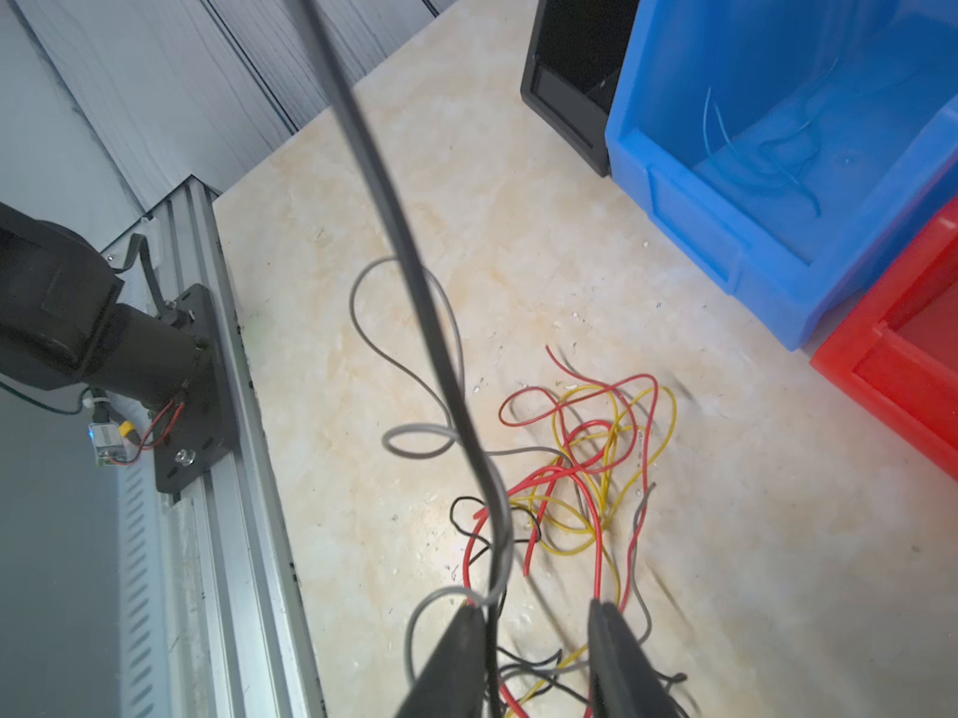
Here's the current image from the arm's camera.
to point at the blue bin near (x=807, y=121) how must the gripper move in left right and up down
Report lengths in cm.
right: 16.8 cm, up: 11.2 cm
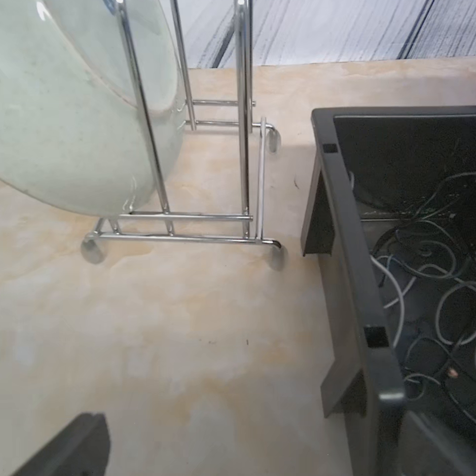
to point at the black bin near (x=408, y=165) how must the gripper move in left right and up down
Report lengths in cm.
right: 9.5 cm, up: 3.5 cm
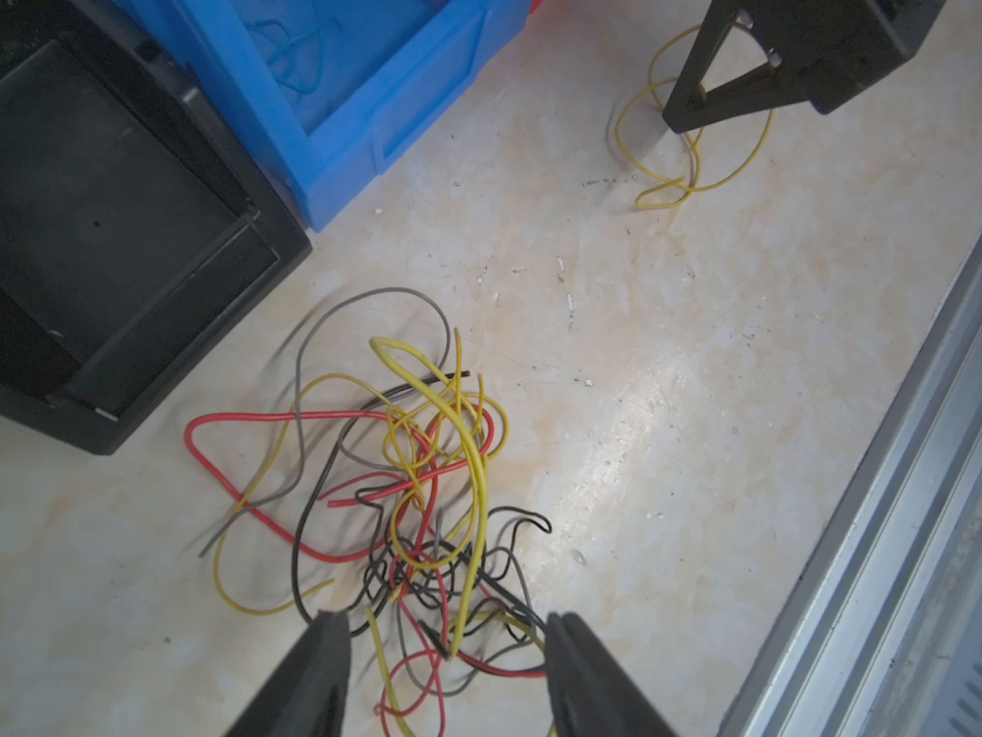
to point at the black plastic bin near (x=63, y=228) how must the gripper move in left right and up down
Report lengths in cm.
left: 17.4 cm, up: 6.4 cm
